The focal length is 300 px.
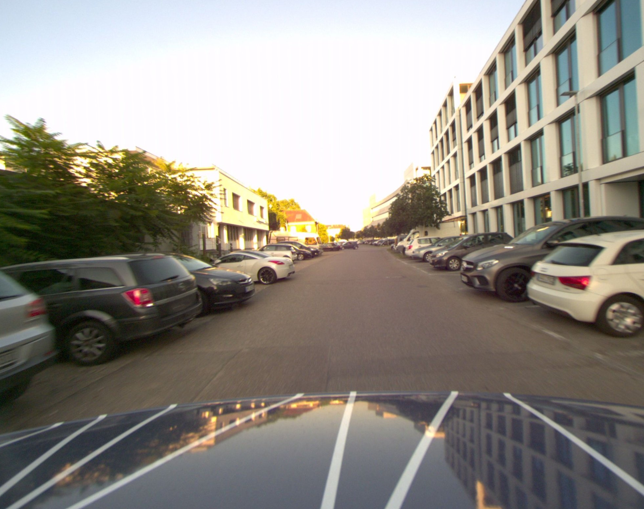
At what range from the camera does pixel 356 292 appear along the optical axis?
9.51 meters

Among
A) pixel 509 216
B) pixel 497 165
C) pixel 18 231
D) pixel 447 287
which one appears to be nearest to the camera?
pixel 18 231

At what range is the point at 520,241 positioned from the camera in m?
7.23

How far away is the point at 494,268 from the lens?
627 centimetres

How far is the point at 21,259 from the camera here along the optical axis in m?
7.32

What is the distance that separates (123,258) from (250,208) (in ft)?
103

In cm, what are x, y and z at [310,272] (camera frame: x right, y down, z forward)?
(-45, 95, 1611)

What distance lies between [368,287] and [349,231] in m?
58.3

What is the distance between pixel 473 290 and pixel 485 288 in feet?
1.51

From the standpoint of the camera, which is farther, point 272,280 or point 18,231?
point 272,280

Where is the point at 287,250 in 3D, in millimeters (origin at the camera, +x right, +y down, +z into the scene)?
(-2269, -326, 21777)

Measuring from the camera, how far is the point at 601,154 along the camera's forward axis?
423 inches

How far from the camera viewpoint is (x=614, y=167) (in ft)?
32.3

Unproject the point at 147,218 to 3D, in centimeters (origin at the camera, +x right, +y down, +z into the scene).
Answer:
(-482, -103, 904)

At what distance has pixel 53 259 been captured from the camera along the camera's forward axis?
25.1ft

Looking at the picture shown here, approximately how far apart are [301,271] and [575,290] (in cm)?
1393

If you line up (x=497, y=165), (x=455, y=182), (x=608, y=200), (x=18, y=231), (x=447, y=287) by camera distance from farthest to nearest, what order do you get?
(x=455, y=182) → (x=497, y=165) → (x=608, y=200) → (x=447, y=287) → (x=18, y=231)

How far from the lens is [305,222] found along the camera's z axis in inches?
2528

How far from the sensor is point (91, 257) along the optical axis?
849 centimetres

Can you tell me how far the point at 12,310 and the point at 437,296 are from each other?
26.4 feet

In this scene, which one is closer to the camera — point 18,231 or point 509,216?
point 18,231

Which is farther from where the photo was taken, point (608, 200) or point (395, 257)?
point (395, 257)

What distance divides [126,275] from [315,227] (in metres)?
59.6
